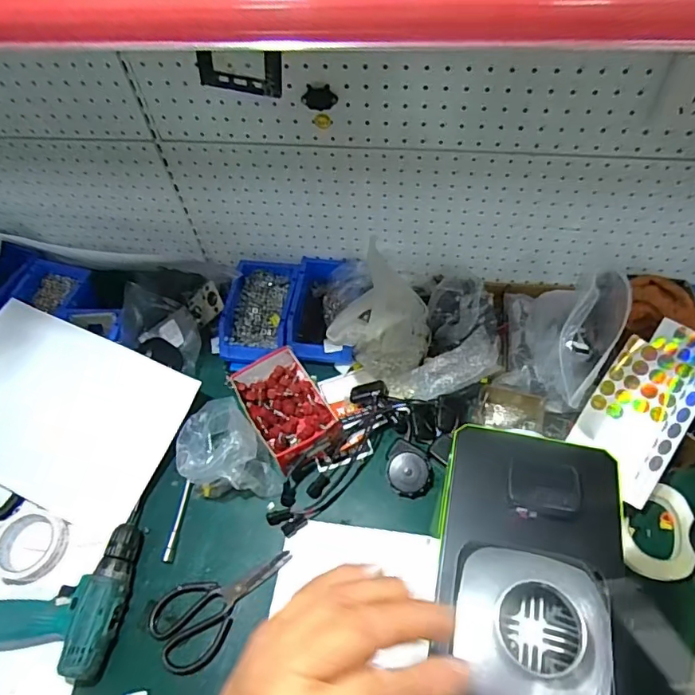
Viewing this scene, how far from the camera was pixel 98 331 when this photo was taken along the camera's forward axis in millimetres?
962

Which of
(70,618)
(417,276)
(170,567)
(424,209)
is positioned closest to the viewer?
(70,618)

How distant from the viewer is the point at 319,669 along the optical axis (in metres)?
0.239

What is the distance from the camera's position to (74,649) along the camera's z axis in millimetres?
628

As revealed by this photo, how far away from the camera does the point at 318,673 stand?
0.238m

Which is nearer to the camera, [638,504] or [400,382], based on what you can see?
[638,504]

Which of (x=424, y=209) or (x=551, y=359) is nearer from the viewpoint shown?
(x=551, y=359)

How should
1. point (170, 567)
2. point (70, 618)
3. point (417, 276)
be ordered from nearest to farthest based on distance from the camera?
point (70, 618) → point (170, 567) → point (417, 276)

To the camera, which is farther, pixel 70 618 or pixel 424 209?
pixel 424 209

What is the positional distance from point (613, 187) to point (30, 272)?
1.001m

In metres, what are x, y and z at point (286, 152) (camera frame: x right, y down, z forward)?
(-0.090, -0.288, 0.759)

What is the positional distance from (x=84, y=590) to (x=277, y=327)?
0.463 meters

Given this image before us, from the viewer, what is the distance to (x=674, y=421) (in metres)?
0.716

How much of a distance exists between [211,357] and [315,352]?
0.193m

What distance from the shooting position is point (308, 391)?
84.0 cm

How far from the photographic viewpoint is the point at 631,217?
75.5 centimetres

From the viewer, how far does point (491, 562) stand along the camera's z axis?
40.4cm

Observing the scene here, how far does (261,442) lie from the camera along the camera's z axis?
2.508ft

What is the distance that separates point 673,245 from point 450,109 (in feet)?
1.361

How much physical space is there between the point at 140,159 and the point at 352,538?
67.2 cm

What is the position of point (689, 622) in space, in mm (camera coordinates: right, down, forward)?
(431, 346, 648)

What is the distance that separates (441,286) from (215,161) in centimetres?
40.6

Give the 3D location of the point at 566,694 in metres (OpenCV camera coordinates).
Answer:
(0.151, 0.239, 0.355)
